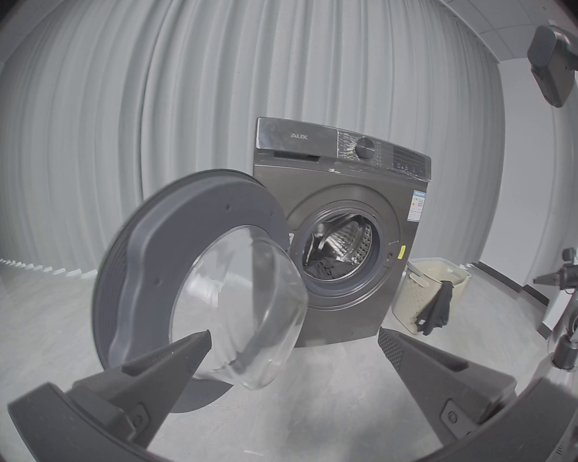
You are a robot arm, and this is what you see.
- Tell me the distance between the camera and point <212, 285>. (Unit: inches) Tell me briefly.
- The distance from the camera to point <212, 285> is 8.2 inches.
- How far off is point <317, 259> from point <235, 215>, in inches? Use a full sentence.
- The vector from point <235, 215> to point <317, 259> has a length of 27.8 inches.
- What distance is point <235, 215> from the camera at, in inches? Tell me briefly.
- The depth of point <235, 215> is 10.2 inches.
- Estimate how far from the lens point <317, 259> is. (Unit: inches) Tell me briefly.
- The depth of point <317, 259> is 35.6 inches.
- Point <435, 176> and point <234, 327>: which one is nearer to the camera? Use a full sentence.
- Looking at point <435, 176> and point <234, 327>, the camera sits closer to point <234, 327>.
